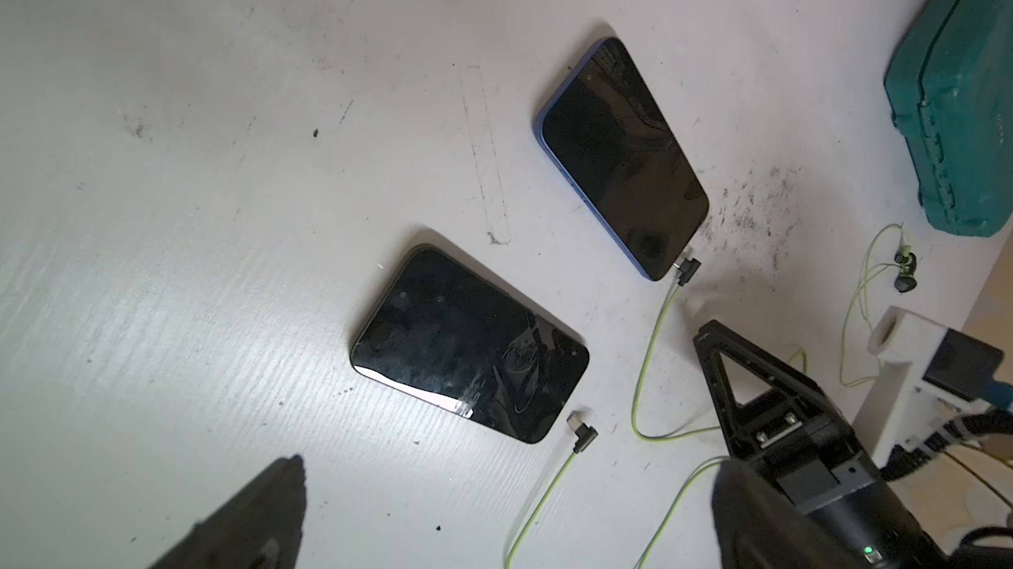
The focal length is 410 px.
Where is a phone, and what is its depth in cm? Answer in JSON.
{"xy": [603, 131], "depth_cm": 24.2}
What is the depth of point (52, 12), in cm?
14.0
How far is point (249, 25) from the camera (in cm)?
16.5
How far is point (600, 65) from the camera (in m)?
0.23
